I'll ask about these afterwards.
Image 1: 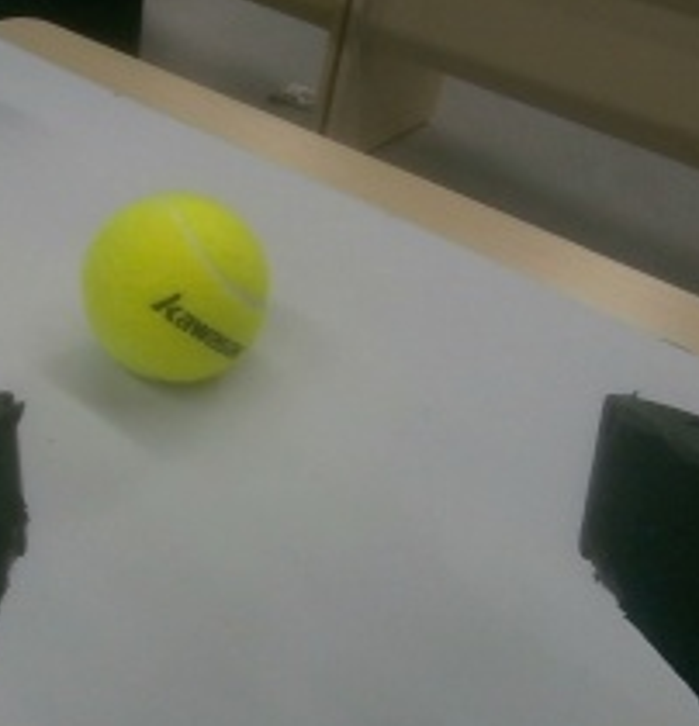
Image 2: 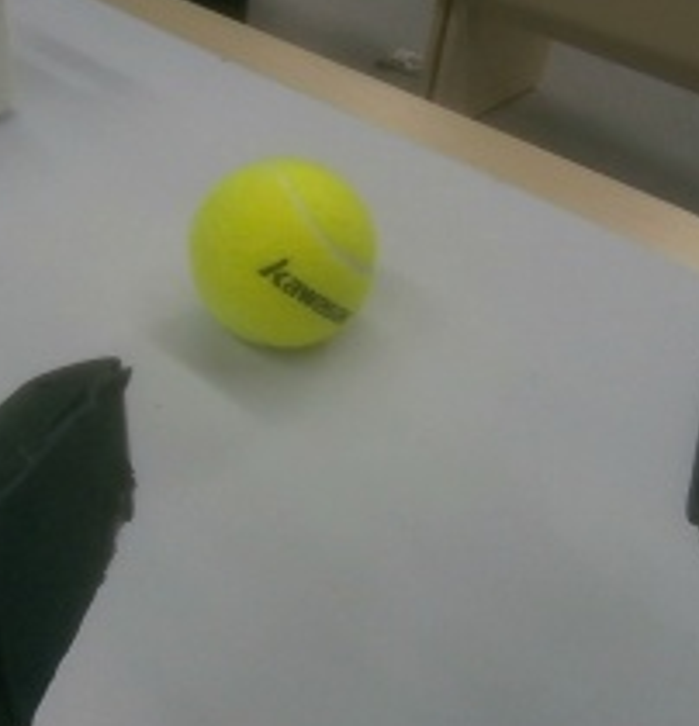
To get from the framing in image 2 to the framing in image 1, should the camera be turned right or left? right
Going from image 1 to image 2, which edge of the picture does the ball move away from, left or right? left
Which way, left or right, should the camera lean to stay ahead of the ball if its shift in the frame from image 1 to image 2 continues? right
